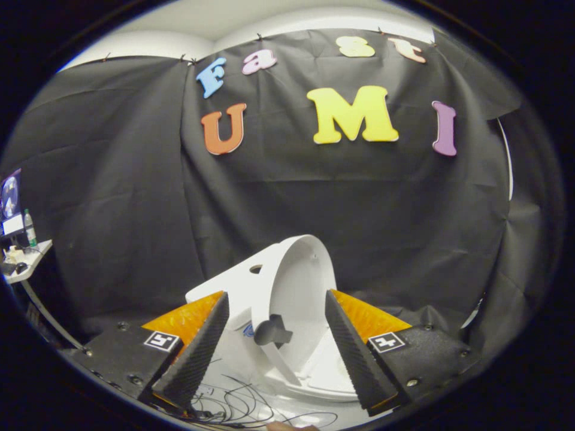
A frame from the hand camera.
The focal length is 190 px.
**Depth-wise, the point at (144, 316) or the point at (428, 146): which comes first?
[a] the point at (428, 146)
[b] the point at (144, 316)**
a

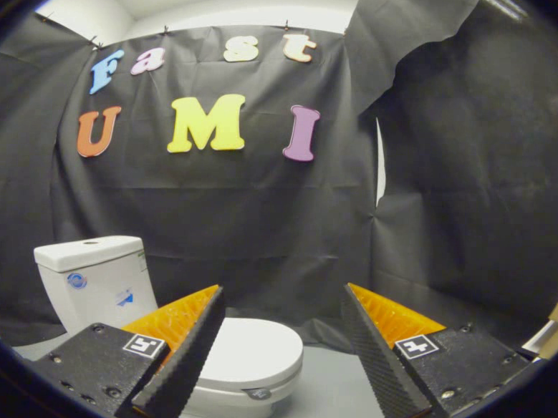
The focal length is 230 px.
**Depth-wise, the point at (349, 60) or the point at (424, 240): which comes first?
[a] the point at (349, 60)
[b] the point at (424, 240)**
b

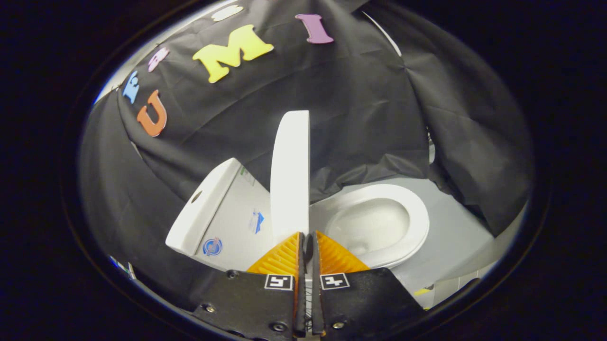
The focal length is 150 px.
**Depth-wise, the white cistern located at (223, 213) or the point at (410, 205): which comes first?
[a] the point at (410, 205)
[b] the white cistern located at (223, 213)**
b

